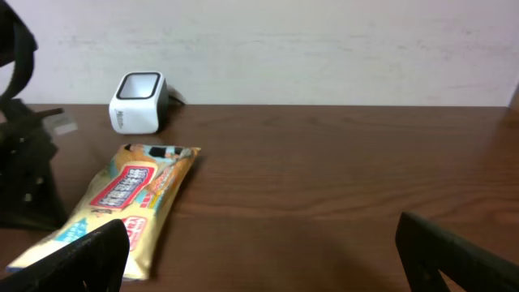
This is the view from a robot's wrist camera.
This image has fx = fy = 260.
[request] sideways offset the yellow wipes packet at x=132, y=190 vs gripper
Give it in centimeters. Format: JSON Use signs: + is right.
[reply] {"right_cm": -14.3}
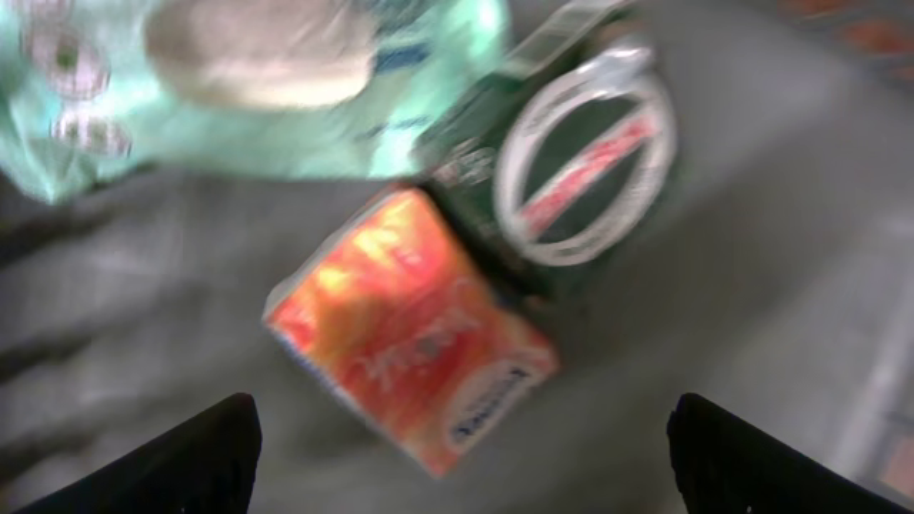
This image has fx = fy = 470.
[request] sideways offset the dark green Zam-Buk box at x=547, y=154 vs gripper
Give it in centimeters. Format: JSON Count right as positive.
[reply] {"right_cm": 2.3}
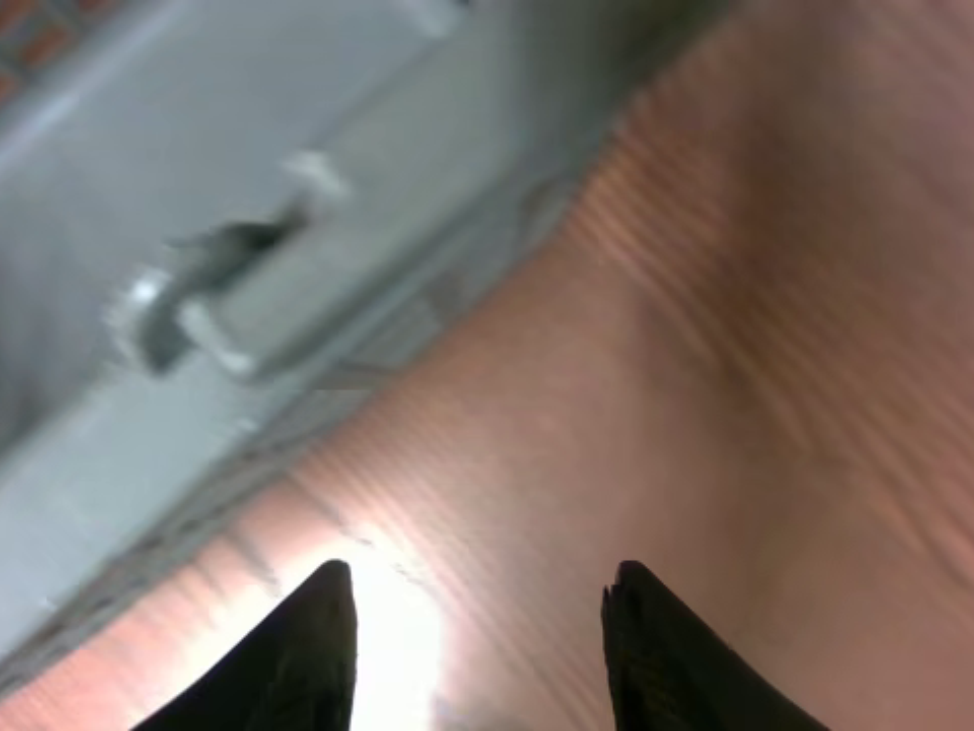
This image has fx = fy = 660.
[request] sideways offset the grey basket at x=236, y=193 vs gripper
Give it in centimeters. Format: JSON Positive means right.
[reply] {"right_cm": -11.7}
